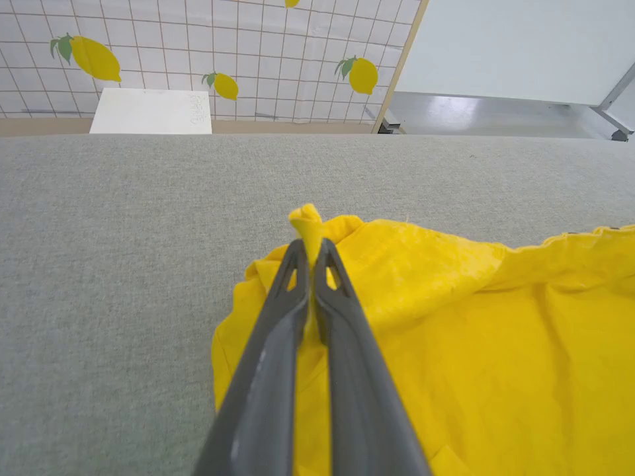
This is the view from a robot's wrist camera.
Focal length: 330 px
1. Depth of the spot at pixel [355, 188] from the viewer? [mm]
approximately 270mm
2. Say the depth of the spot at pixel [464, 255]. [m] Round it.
approximately 0.18m
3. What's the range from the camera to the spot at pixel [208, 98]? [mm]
approximately 700mm
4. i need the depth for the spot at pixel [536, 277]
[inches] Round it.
approximately 9in
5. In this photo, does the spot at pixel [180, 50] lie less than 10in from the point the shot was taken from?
no
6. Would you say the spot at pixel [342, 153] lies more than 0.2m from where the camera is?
yes
